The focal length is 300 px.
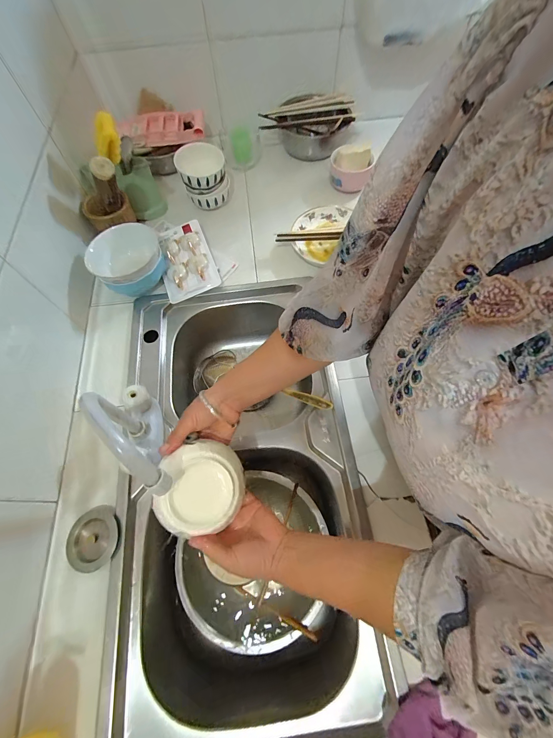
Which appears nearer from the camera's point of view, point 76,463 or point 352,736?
point 352,736

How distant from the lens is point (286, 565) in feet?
1.123

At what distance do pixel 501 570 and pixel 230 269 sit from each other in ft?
2.152

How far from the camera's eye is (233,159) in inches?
32.34

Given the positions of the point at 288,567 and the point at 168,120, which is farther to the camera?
the point at 168,120

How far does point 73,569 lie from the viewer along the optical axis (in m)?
0.460

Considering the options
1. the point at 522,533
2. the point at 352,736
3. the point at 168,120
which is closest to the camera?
the point at 522,533

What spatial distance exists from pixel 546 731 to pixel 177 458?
37.1cm

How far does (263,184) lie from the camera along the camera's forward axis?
0.832 meters

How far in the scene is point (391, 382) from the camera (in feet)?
0.949

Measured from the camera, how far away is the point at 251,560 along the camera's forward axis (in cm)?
35.1

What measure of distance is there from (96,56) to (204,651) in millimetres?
1338

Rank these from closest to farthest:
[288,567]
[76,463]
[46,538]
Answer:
[288,567], [46,538], [76,463]

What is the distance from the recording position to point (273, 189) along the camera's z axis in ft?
2.737

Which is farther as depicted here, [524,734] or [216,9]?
[216,9]

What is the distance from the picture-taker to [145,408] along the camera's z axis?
51.7 cm

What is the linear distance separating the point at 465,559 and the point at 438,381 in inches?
6.09

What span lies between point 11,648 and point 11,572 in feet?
0.285

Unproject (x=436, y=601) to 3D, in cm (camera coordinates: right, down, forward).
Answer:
(13.3, 19.3, 25.2)

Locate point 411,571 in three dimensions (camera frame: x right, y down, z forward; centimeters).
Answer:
(12.7, 19.0, 28.4)

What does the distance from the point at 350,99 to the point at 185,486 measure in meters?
1.034

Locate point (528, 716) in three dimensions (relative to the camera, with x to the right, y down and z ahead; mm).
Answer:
(181, 249, 217)

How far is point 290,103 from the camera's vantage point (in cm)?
82.0
